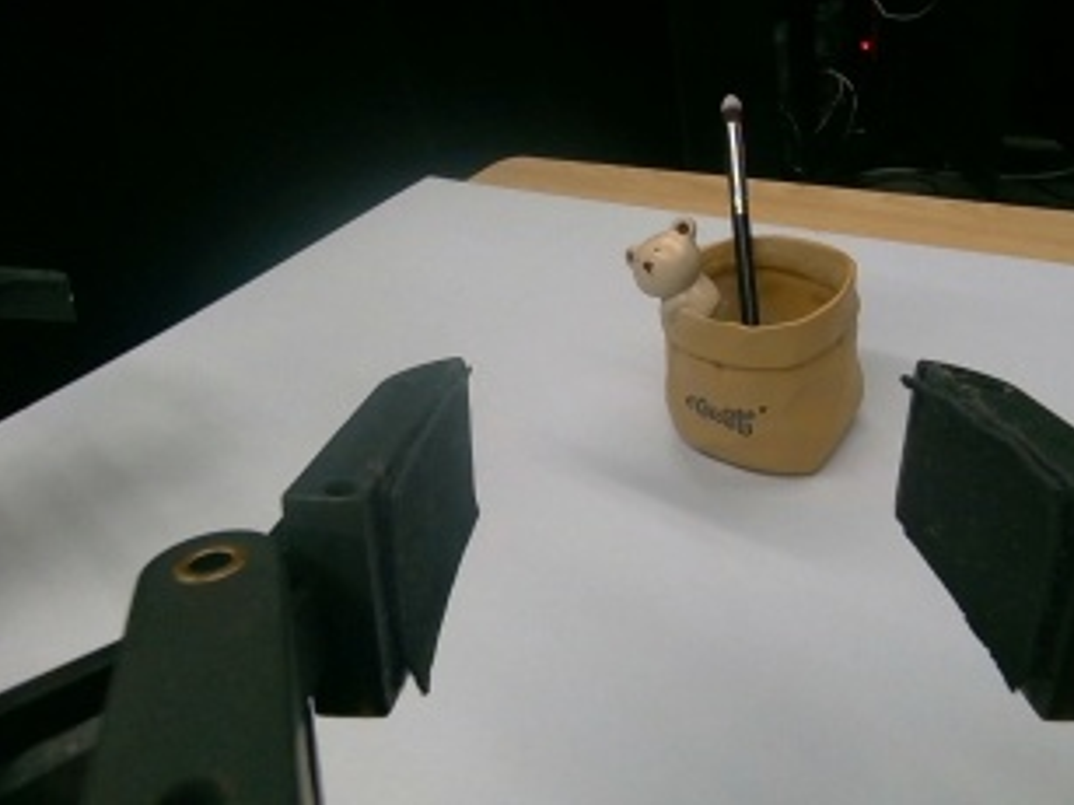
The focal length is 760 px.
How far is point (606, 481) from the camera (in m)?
0.341
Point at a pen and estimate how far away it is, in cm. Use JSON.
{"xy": [732, 103], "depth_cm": 32.6}
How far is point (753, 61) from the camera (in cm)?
162.9
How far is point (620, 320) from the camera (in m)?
0.447
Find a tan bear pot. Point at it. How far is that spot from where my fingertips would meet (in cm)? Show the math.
Where the fingertips would meet: at (681, 429), depth ≈ 11.2 cm
Tan bear pot: at (764, 386), depth ≈ 28.9 cm
Ahead = object depth - fingertip depth = 28.9 - 11.2 = 17.7 cm
Right of the fingertips ≈ 4.6 cm
Down from the fingertips ≈ -0.6 cm
Distance = √(ahead² + right² + down²) = √(17.7² + 4.6² + (-0.6)²) = 18.3 cm
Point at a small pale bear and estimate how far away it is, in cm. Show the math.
Pixel: (669, 278)
Opposite edges: (641, 287), (697, 266)
Size in the image = √((697 - 641)² + (287 - 266)²) = 60 px
Physical size ≈ 2.2 cm
Distance = focal length · physical size / size in the image = 760 · 2.2 / 60 = 27.9 cm
